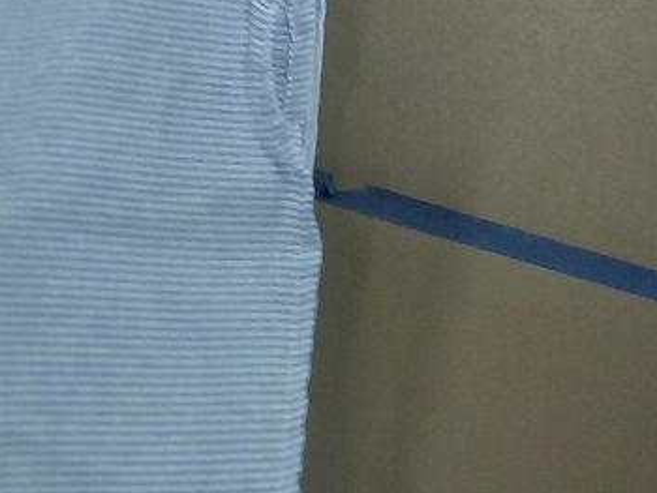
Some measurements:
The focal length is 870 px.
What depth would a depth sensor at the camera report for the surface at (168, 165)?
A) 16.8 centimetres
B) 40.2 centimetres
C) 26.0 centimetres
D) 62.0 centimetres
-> C
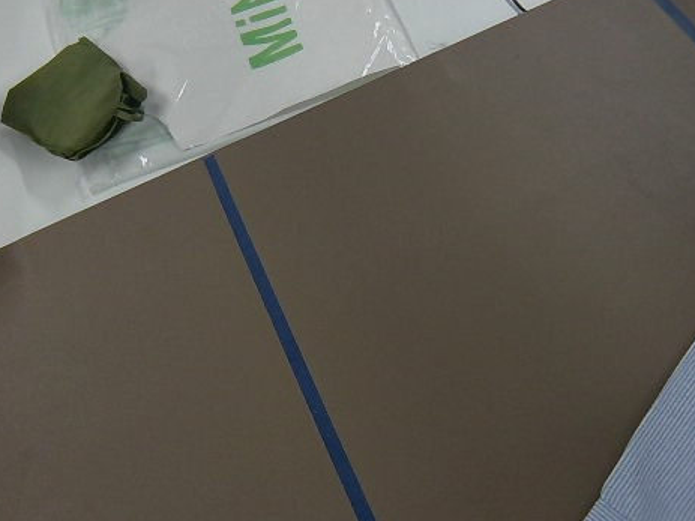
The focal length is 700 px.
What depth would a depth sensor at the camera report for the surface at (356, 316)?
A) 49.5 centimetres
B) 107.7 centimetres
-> A
